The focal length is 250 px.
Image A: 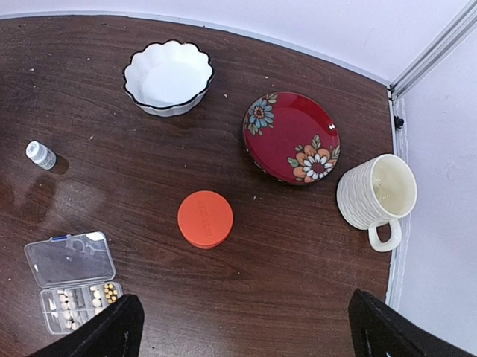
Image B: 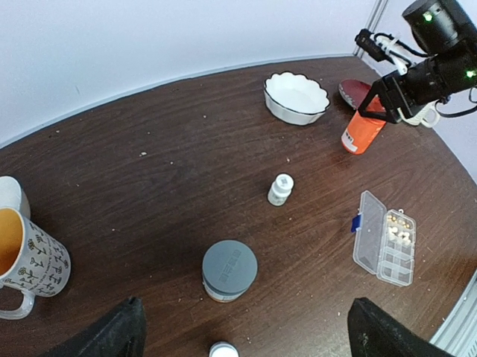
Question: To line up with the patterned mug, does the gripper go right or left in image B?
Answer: left

